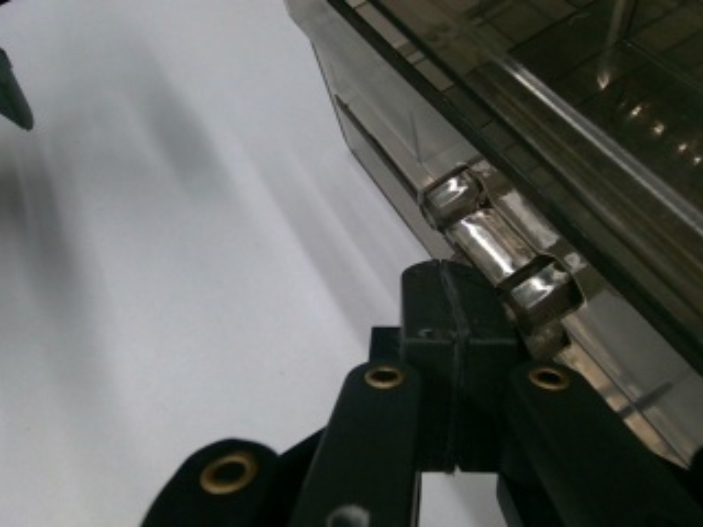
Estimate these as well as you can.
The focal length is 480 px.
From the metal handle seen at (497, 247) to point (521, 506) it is 43 millimetres.
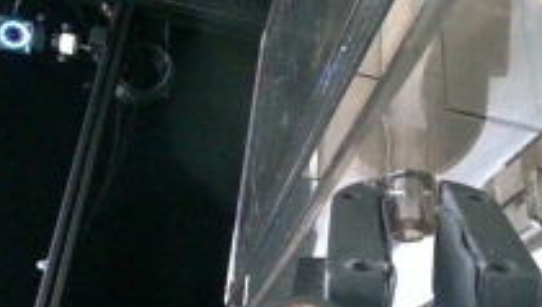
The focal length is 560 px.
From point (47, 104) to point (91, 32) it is 215 millimetres.
